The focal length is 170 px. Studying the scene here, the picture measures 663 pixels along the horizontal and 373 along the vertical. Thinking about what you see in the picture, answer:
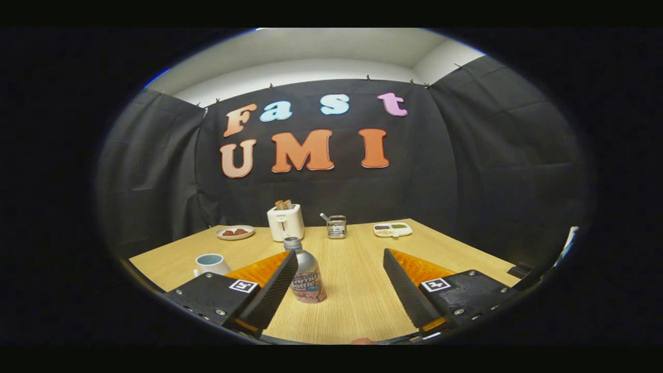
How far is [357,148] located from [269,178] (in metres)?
0.554

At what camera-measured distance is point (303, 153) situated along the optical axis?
92.8cm

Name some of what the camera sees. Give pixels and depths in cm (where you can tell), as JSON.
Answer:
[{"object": "wire rack", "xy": [336, 227]}, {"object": "divided tray", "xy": [392, 229], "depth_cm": 74.9}, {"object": "plate", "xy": [234, 233], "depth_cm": 74.1}, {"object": "bottle", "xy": [306, 274], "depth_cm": 25.3}, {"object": "toaster", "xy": [285, 221], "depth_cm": 69.6}, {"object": "counter", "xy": [358, 290], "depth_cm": 31.6}]

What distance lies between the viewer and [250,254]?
1.788 feet

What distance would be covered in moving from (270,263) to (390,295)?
1.019ft

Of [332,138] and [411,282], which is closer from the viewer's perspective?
[411,282]

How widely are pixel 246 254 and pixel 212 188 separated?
2.306ft

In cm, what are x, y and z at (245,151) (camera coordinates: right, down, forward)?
(-58.0, -28.2, 92.8)

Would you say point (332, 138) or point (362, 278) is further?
point (332, 138)

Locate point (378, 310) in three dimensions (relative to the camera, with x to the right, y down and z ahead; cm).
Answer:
(8.2, 27.0, 23.0)

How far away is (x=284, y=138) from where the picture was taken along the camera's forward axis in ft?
3.038

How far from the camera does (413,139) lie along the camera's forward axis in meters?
0.937

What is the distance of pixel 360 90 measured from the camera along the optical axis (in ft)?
3.063

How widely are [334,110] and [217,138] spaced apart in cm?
86.9

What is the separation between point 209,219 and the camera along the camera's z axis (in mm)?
913

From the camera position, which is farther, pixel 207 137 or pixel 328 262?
pixel 207 137

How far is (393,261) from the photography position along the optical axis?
0.114 m

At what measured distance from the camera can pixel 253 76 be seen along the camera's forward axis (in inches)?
40.67
